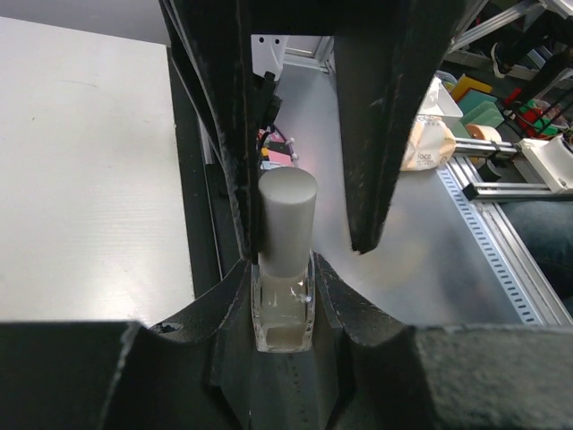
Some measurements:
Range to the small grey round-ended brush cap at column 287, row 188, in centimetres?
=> Roughly 8.8 cm from the viewpoint.
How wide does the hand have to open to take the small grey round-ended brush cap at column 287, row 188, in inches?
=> Around 0.5 in, I'd say.
